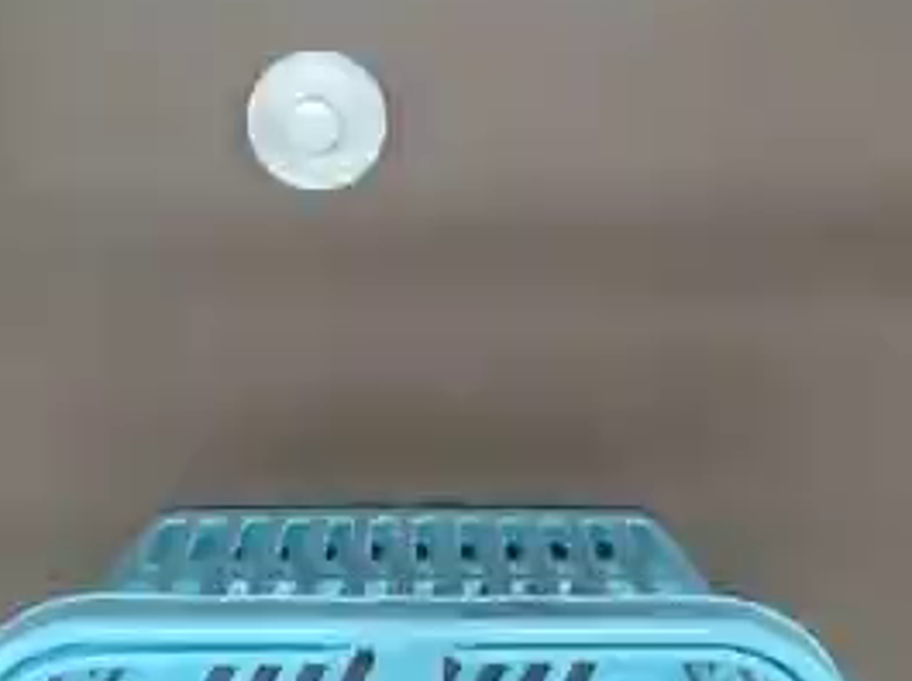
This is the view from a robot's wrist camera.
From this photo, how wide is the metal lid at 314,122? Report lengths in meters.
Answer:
0.060 meters wide.
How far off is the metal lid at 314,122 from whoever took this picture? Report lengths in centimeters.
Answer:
The depth is 56.6 centimeters.
